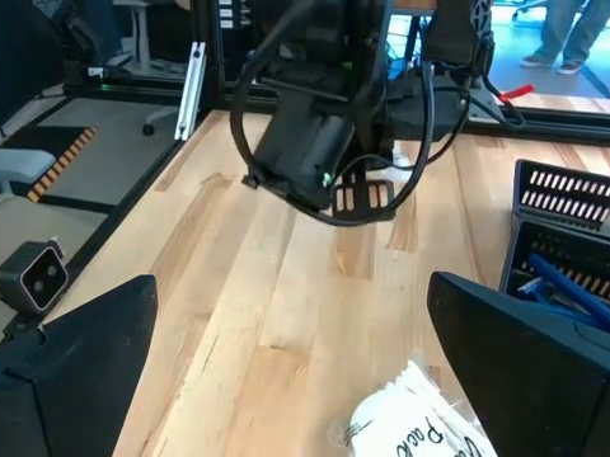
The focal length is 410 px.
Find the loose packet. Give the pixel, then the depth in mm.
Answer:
(417,413), 278 mm

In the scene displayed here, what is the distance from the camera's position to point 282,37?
0.24 metres

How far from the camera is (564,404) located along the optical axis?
0.234 ft

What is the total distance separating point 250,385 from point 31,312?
0.20m

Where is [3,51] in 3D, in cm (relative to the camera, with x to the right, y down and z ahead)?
(-190.9, -112.5, 242.4)

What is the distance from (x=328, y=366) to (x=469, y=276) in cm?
17.3

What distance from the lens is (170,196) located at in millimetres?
487

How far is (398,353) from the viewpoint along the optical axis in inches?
13.33

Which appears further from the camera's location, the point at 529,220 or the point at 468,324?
the point at 529,220

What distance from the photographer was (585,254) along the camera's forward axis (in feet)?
1.25

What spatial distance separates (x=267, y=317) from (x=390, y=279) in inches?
4.87

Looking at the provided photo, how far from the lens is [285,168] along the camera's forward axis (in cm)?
27.3

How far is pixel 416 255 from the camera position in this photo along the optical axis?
16.90 inches

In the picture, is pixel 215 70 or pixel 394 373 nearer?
pixel 394 373

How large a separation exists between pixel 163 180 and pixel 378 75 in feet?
1.10

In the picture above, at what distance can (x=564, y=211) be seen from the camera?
0.48m

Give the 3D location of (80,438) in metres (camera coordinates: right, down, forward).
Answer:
(-0.039, 0.036, 0.068)

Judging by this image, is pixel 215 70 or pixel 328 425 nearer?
pixel 328 425
